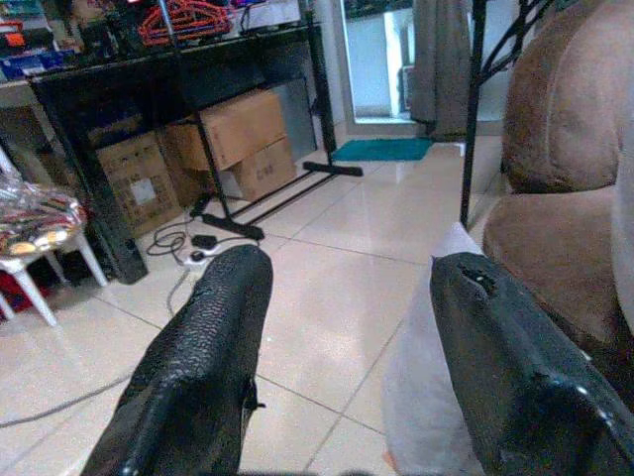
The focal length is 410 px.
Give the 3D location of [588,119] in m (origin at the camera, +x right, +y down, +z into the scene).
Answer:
(0.433, -0.193, 0.658)

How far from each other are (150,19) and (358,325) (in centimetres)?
120.3

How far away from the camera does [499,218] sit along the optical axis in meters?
0.68

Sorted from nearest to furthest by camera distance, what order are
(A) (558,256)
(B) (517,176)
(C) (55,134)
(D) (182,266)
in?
(A) (558,256)
(B) (517,176)
(C) (55,134)
(D) (182,266)

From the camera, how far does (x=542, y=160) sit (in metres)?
0.68

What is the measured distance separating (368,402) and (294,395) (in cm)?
16.1

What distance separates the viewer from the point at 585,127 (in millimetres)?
661

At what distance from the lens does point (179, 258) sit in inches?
59.07

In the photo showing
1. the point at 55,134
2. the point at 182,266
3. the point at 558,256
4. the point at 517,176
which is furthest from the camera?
the point at 182,266

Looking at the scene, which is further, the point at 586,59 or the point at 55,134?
the point at 55,134

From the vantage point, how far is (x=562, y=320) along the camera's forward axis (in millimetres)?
497

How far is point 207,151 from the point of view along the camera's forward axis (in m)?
1.48

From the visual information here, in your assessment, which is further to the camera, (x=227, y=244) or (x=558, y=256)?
(x=227, y=244)

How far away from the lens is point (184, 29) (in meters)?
1.34

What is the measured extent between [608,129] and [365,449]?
0.70 metres

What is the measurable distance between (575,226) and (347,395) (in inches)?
21.49

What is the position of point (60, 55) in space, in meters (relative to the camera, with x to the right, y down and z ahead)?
(-0.941, -0.656, 1.440)

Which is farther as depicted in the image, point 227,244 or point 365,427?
point 227,244

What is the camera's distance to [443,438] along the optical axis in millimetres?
593

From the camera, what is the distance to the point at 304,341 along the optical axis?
101.7 cm

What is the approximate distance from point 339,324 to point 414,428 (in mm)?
446

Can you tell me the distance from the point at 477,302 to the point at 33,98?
139.3 centimetres

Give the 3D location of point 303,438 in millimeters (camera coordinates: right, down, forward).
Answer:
(-38, 393, 791)
